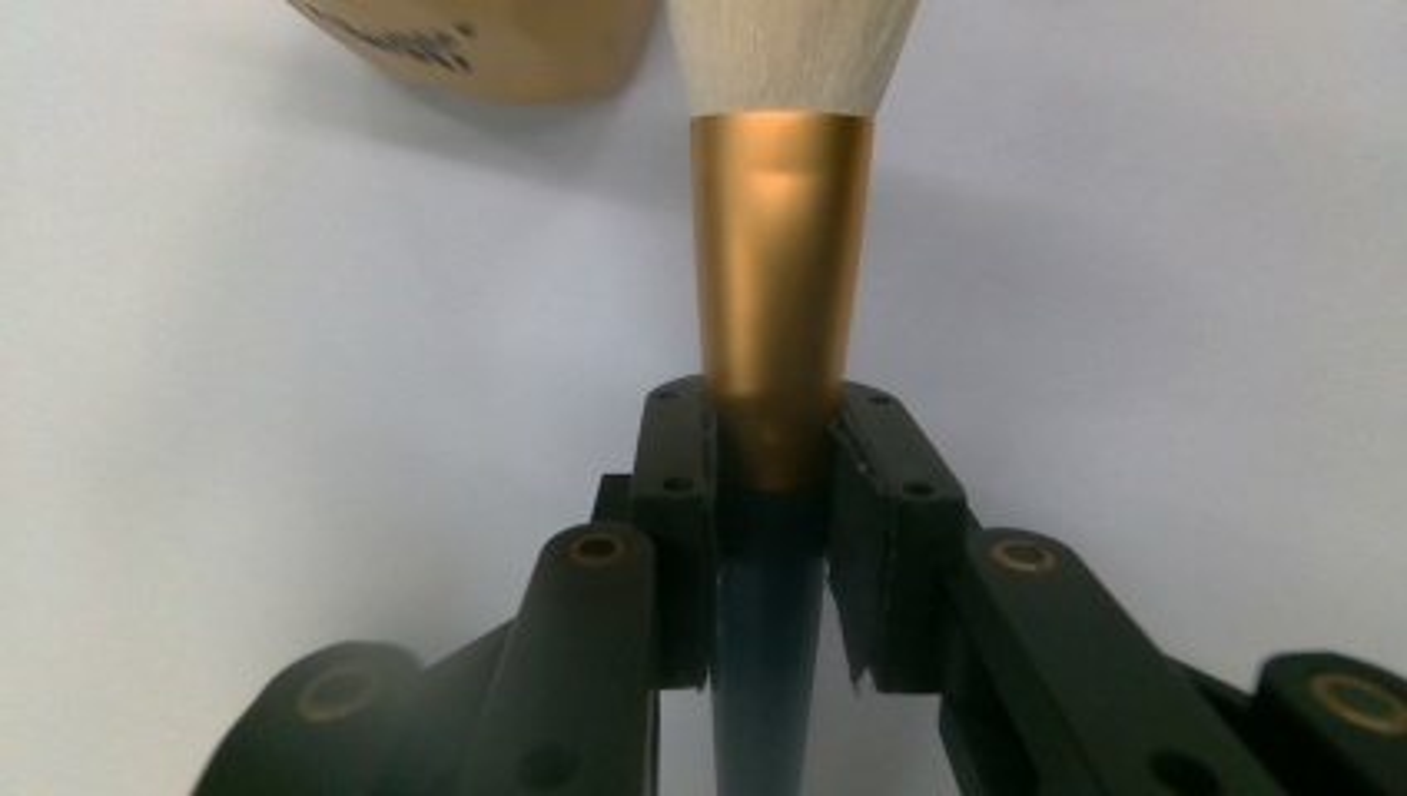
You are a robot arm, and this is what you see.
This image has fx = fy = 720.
How long would the gold ferrule at (778,157) be if I held it up to a ruler?
(1) 4.0cm (2) 9.0cm (3) 6.0cm

(1) 4.0cm

How wide do my fingers need to spread to hold the gold ferrule at (778,157)?
(1) 1.6cm (2) 2.7cm

(1) 1.6cm

